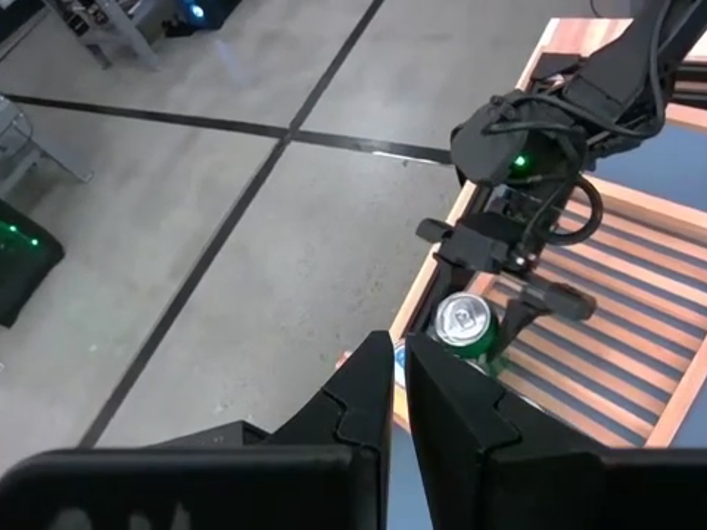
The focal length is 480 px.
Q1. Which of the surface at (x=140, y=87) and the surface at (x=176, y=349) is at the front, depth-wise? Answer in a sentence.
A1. It's the surface at (x=176, y=349).

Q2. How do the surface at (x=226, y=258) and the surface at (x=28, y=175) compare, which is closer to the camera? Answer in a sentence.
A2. I'd say the surface at (x=226, y=258).

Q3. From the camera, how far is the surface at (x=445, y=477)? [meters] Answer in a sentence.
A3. Its depth is about 0.07 m.

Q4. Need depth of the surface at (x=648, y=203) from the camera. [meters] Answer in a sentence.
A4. I'd estimate 0.58 m.

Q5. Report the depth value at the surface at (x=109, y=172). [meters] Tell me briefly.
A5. Depth: 2.82 m.

